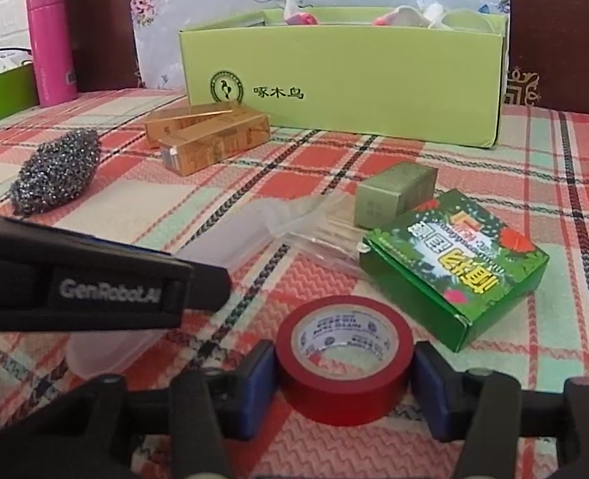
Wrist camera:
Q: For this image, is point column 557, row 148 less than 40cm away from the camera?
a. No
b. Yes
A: b. Yes
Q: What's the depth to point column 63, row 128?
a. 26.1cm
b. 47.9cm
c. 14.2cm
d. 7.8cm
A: b. 47.9cm
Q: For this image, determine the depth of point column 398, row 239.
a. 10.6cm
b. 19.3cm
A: b. 19.3cm
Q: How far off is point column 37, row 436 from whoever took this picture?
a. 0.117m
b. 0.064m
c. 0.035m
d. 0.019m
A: b. 0.064m
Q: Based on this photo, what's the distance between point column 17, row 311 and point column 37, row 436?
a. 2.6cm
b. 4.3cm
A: a. 2.6cm
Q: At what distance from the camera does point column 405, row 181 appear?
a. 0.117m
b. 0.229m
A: b. 0.229m
